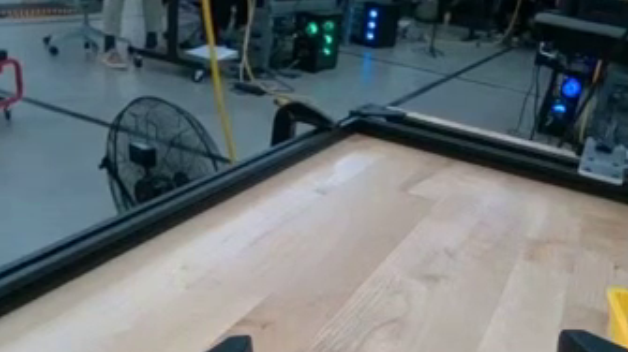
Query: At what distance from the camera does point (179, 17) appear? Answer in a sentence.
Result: The distance between the lens and point (179, 17) is 4.14 meters.
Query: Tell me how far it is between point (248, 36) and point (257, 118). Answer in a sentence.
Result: The 3D distance between point (248, 36) and point (257, 118) comes to 1.00 meters.
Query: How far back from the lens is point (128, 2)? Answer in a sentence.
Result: From the lens, point (128, 2) is about 4.14 meters away.
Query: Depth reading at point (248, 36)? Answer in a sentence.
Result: From the viewpoint of this photo, point (248, 36) is 4.19 meters away.
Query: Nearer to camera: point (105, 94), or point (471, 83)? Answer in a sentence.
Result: From the camera's viewpoint, the closer of point (105, 94) and point (471, 83) is point (105, 94).
